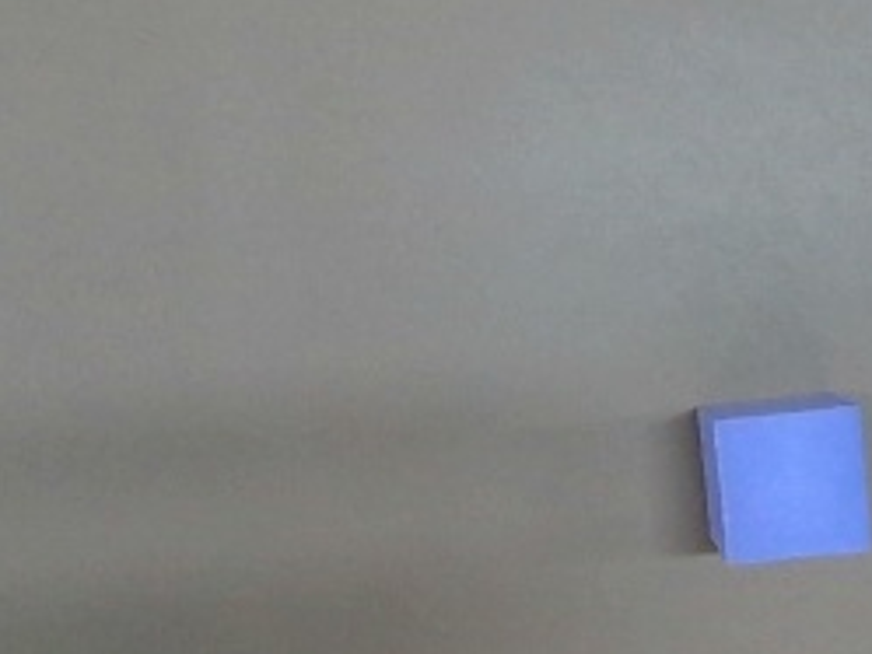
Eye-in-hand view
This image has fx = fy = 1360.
Set the gripper width for the purple cube @ (782, 459): how wide is it? Reply in plain English.
Answer:
The span of the purple cube @ (782, 459) from edge to edge is 0.066 m.
